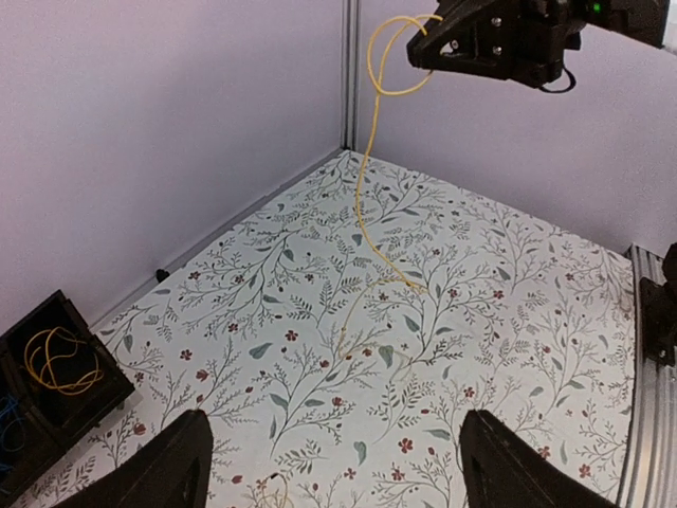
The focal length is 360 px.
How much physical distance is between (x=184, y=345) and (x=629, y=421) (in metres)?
0.614

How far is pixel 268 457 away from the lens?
1.106 ft

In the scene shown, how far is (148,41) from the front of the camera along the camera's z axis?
380mm

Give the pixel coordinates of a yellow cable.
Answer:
(365,159)

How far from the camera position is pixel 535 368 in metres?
0.413

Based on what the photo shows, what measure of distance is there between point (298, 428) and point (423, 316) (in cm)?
22.7

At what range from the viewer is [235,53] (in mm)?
510

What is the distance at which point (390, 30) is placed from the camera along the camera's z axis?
0.676m

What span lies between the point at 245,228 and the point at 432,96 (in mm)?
480

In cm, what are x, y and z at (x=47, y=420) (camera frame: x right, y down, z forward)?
(-31.7, 18.9, 27.8)

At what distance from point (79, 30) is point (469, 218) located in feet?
2.272

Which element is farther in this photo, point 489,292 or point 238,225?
point 238,225

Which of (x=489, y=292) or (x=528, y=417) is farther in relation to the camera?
(x=489, y=292)

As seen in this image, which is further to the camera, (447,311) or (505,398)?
(447,311)

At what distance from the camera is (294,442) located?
1.151 feet

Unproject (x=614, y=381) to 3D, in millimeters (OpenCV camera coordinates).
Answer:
(395, 188, 382)

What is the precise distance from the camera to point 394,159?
2.848 ft

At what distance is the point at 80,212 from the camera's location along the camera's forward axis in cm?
40.0
